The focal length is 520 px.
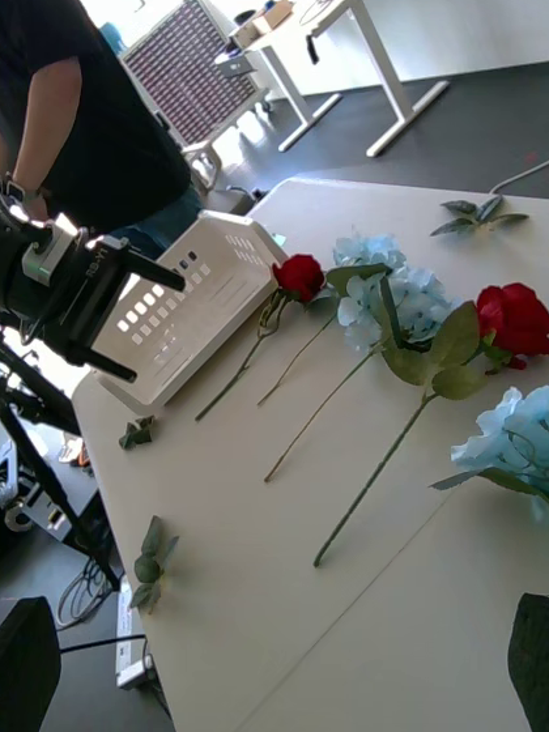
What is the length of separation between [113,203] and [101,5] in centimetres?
356.2

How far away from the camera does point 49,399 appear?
1211 millimetres

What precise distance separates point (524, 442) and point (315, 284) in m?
0.464

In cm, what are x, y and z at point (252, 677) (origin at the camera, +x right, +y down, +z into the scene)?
(-2.0, 29.1, 47.9)

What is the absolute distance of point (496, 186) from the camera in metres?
1.956

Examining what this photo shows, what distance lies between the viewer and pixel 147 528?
2.309 feet

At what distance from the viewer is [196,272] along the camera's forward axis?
106.3 centimetres

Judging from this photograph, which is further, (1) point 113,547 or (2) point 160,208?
(1) point 113,547

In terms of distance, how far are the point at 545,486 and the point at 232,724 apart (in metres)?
0.344

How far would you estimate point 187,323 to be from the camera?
3.326 ft

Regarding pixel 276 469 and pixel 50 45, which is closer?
pixel 276 469

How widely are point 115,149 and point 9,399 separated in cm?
62.6

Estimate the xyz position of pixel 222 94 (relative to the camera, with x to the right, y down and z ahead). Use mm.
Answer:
(-413, -2175, 4057)

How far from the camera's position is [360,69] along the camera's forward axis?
3.258 metres

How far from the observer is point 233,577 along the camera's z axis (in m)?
0.567

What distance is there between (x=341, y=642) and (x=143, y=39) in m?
4.341

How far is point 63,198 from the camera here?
1.234 metres

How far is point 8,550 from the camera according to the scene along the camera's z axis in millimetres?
2373

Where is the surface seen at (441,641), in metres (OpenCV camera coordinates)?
(0.132, 0.218, 0.407)

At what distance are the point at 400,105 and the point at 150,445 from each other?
254.0cm

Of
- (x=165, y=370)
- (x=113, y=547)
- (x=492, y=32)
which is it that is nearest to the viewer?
(x=165, y=370)

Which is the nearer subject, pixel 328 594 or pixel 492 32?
pixel 328 594

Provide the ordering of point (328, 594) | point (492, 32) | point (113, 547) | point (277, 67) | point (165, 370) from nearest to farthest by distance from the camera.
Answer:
point (328, 594) < point (165, 370) < point (113, 547) < point (492, 32) < point (277, 67)
